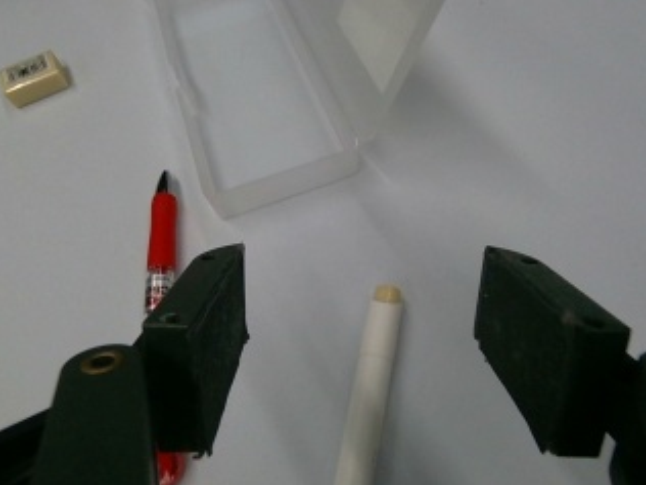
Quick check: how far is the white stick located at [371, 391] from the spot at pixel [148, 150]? 6.5 inches.
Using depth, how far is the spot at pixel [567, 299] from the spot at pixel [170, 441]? 2.8 inches.
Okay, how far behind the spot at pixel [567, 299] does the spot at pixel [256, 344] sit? 4.0 inches.
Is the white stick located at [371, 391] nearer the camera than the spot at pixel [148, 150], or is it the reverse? The white stick located at [371, 391].
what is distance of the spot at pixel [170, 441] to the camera 2.9 inches.
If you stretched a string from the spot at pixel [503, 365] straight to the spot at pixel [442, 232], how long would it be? 4.2 inches.
